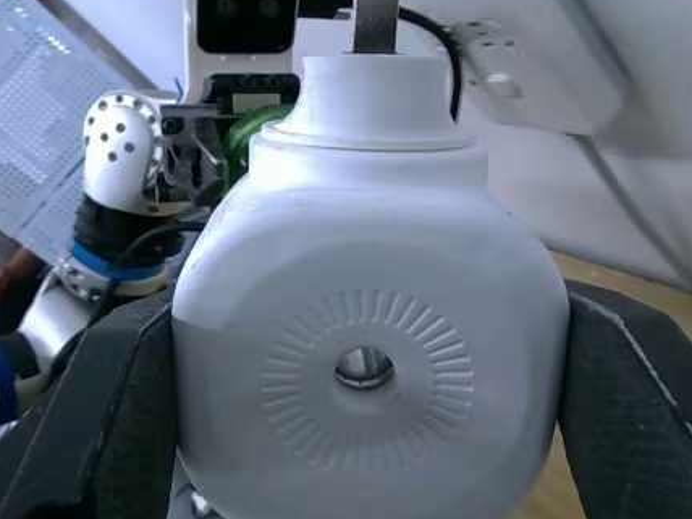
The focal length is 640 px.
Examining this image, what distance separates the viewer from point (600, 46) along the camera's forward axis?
275 millimetres

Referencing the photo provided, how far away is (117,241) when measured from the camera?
1.178 feet

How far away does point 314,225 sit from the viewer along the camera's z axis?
83 mm

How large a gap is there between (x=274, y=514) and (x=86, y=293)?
12.46 inches

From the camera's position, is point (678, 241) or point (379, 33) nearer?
point (379, 33)

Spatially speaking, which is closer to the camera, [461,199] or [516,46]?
[461,199]

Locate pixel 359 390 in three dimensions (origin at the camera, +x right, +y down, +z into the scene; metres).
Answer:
(0.002, 0.019, 0.092)

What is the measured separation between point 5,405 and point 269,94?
244 millimetres

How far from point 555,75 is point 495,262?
0.725 ft

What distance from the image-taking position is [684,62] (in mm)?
267

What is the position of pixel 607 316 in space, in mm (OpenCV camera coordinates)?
(34, 7, 84)

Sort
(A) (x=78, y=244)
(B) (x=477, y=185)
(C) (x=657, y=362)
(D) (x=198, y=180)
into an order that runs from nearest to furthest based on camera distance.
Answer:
(C) (x=657, y=362), (B) (x=477, y=185), (D) (x=198, y=180), (A) (x=78, y=244)

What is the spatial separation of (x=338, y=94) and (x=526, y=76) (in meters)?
0.228

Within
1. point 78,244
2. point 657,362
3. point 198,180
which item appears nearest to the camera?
point 657,362

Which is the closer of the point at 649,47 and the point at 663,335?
the point at 663,335

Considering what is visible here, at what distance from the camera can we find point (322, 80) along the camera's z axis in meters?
0.090

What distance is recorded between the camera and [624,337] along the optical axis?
0.256 feet

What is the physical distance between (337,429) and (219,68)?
0.201m

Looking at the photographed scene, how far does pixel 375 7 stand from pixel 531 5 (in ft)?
0.590

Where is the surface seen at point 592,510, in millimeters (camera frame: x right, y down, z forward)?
(32, 33, 86)

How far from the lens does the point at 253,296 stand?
0.085 meters

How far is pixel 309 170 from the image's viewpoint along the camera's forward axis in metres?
0.088

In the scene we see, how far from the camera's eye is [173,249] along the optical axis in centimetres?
37.7
